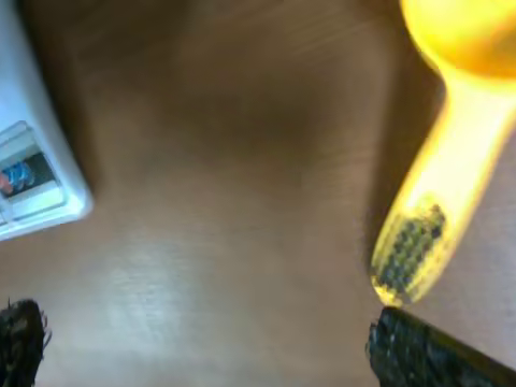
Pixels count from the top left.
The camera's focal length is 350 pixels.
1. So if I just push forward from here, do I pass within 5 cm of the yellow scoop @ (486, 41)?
Nope
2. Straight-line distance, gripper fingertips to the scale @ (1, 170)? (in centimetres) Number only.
20.7
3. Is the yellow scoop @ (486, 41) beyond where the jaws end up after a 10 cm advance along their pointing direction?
Nope
